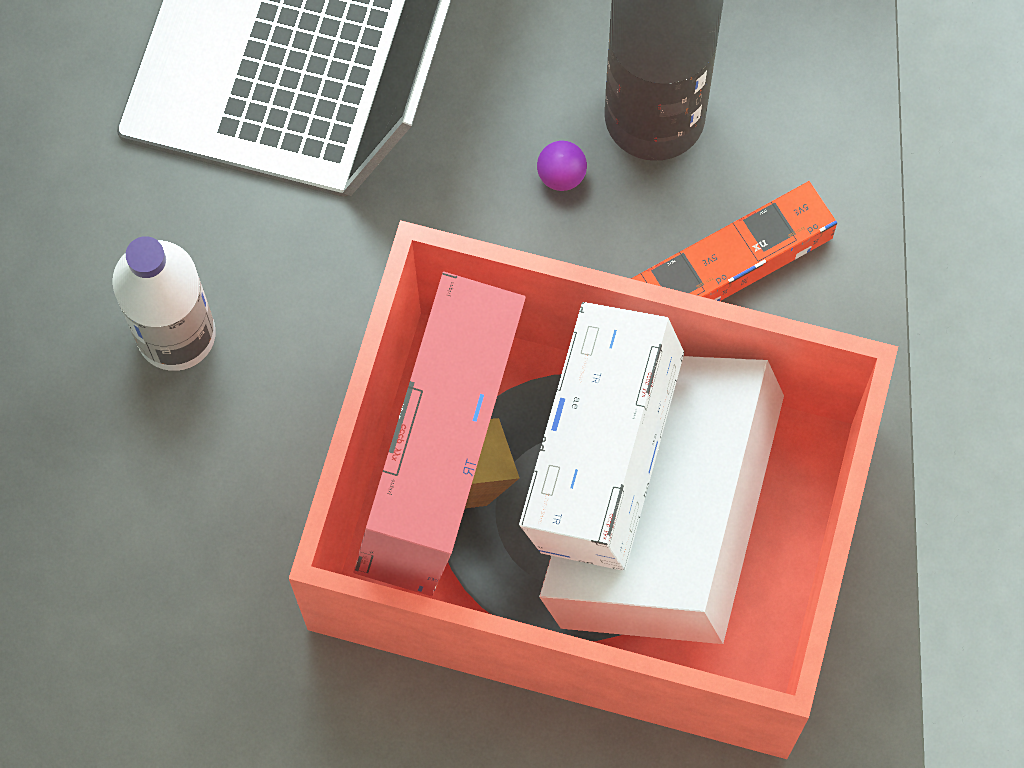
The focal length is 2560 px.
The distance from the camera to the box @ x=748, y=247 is 214 centimeters.
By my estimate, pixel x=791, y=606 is 208 centimeters from the camera.
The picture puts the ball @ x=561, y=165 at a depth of 216 centimeters.
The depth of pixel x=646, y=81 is 206 centimeters.
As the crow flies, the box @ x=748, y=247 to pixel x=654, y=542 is 31 centimeters.
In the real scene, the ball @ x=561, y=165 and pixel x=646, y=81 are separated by 13 centimeters, point to point.
